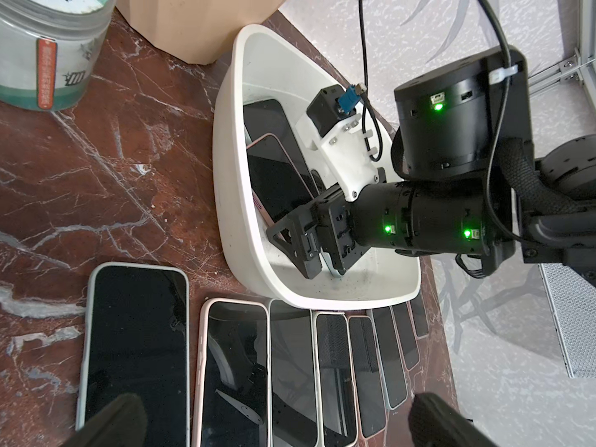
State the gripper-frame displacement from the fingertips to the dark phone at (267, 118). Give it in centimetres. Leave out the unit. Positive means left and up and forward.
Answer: [1.0, 6.7, 32.0]
